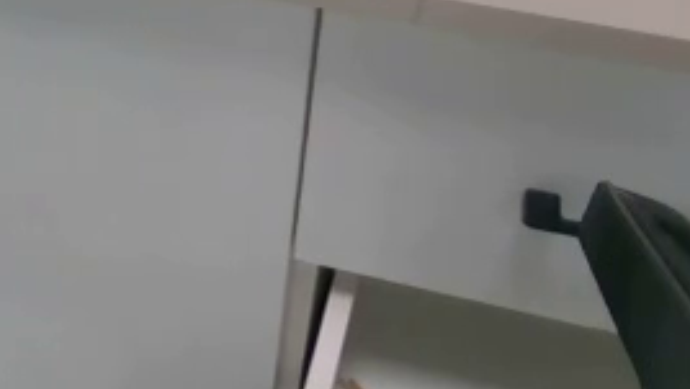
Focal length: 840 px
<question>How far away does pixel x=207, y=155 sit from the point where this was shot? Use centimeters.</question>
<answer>Looks like 51 centimeters.</answer>
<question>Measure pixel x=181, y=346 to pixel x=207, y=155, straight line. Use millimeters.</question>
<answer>I'd say 220 millimeters.</answer>
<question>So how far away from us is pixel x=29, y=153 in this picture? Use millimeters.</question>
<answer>537 millimeters, roughly.</answer>
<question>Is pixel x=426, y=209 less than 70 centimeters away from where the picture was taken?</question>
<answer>Yes.</answer>
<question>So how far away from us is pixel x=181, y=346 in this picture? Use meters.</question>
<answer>The depth is 0.67 meters.</answer>
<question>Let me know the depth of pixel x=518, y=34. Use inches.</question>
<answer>Approximately 16 inches.</answer>
